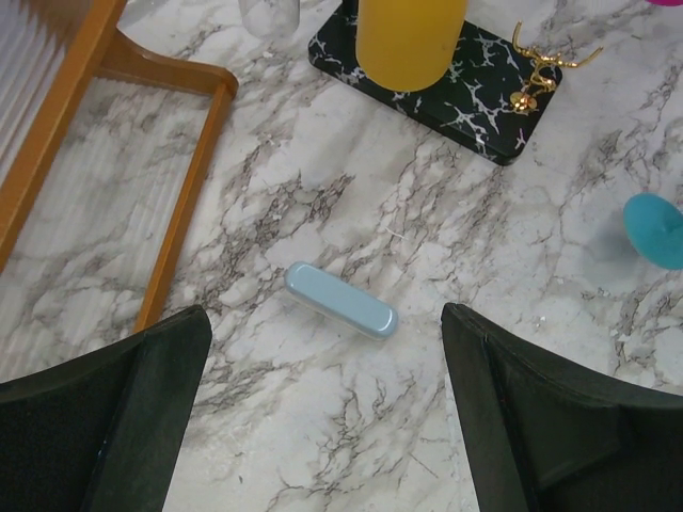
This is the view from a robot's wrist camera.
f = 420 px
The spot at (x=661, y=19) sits 20.3in from the camera.
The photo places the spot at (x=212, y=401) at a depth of 14.6in.
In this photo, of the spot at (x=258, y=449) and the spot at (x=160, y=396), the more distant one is the spot at (x=258, y=449).
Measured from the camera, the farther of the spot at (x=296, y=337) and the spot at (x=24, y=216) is the spot at (x=296, y=337).
